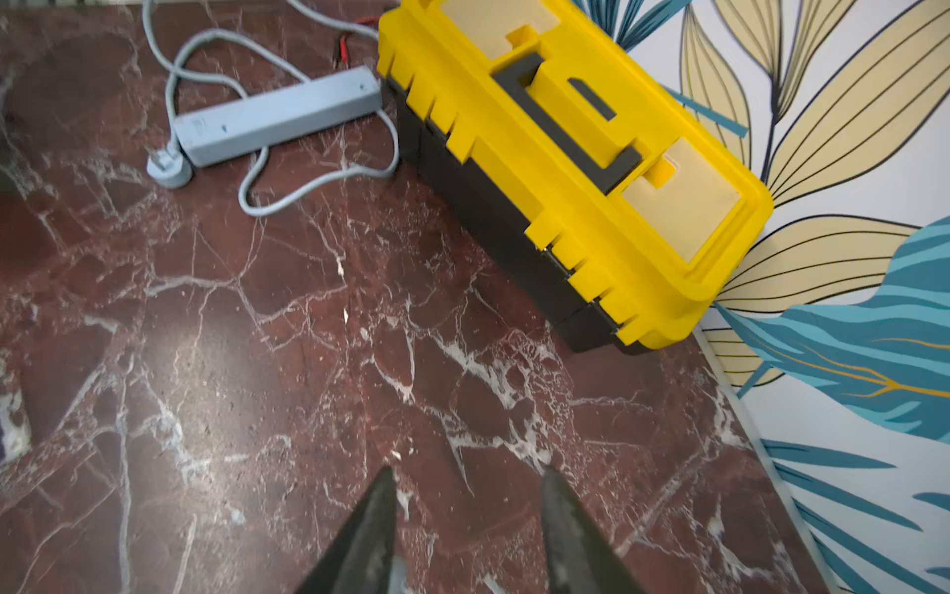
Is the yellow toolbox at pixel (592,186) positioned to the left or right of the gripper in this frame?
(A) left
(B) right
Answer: B
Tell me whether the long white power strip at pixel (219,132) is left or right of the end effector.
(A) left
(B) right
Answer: A
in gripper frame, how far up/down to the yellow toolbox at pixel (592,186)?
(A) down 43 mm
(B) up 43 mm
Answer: B
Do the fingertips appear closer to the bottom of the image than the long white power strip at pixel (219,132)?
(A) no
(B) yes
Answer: B
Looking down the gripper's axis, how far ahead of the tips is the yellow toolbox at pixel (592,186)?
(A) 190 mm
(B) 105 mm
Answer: A
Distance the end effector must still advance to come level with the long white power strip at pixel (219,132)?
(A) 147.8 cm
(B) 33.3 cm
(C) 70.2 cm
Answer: B
